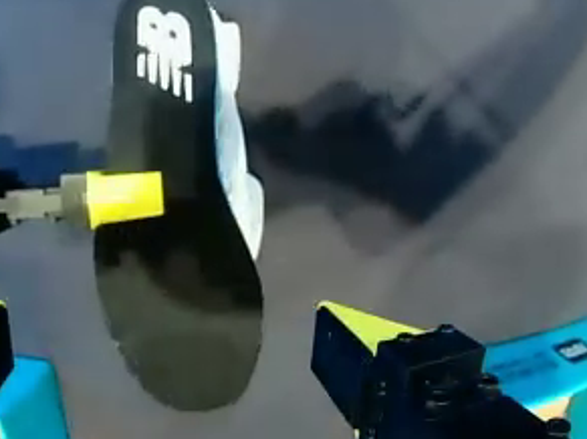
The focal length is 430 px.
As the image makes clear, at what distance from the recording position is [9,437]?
0.34 meters

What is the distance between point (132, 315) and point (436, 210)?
0.36 metres

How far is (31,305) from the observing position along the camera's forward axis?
447 millimetres

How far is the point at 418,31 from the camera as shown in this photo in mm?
430

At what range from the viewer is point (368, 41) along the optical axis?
1.401 ft

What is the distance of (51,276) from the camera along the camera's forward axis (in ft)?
1.45

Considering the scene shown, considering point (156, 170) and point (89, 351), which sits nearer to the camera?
point (156, 170)

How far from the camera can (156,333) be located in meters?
0.22

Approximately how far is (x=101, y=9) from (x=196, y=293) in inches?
13.95

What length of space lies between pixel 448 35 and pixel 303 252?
11.51 inches

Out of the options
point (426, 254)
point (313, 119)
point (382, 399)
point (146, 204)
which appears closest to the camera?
point (382, 399)

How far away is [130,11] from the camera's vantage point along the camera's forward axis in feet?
0.68

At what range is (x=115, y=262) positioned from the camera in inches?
8.20

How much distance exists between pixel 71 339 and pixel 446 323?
45.6 cm

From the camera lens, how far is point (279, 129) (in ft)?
1.43

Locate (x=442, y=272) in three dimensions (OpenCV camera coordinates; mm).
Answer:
(179, 66, 483)

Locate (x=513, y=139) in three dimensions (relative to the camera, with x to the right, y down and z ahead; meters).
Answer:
(0.274, -0.080, 0.465)

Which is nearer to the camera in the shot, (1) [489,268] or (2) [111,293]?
(2) [111,293]

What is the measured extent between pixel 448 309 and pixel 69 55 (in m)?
0.53

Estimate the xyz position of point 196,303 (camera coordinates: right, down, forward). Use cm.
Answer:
(-5.0, 4.6, 22.2)

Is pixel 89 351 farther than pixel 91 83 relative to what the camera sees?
Yes

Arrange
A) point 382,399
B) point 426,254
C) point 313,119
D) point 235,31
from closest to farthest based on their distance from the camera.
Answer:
1. point 382,399
2. point 235,31
3. point 313,119
4. point 426,254

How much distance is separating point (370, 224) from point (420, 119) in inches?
4.92
